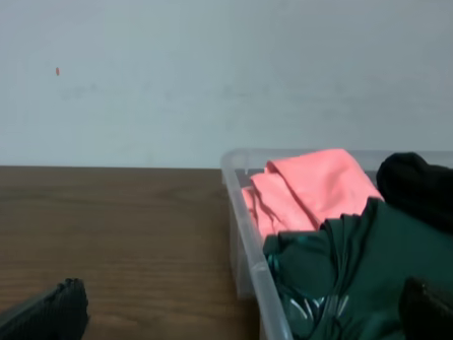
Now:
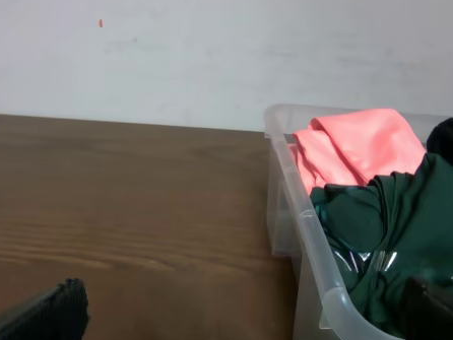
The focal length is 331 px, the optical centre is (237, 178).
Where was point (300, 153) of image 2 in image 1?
[257, 197]
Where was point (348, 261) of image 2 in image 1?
[304, 308]
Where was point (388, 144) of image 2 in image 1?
[338, 184]
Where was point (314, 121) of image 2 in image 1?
[269, 164]
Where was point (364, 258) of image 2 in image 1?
[318, 304]
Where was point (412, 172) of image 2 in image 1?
[359, 213]
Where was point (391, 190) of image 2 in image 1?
[340, 233]
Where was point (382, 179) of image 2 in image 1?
[331, 222]
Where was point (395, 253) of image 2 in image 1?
[347, 296]
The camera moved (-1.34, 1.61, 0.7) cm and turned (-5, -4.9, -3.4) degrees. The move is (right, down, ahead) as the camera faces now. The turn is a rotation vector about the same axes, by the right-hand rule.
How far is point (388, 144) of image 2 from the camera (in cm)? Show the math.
Match in image 1: (338, 184)
Lens distortion: small
Without the rotation = (338, 184) rotated by (5, 4.9, 3.4) degrees = (370, 162)
Parallax in x = 370 − 388 = -18 px
Pixels from centre = 370 − 237 = 133 px
Depth = (focal length × move right − pixels from centre × move ahead) / parallax = (331 × (-1.34) − 133 × 0.7) / (-18) = (-443.54 − 93.1) / (-18) = -536.64 / (-18) = 29.8 cm
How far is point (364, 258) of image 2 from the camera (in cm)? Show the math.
Match in image 1: (318, 304)
Lens distortion: small
Without the rotation = (318, 304) rotated by (5, 4.9, 3.4) degrees = (339, 280)
Parallax in x = 339 − 364 = -25 px
Pixels from centre = 339 − 237 = 102 px
Depth = (focal length × move right − pixels from centre × move ahead) / parallax = (331 × (-1.34) − 102 × 0.7) / (-25) = (-443.54 − 71.4) / (-25) = -514.94 / (-25) = 20.6 cm
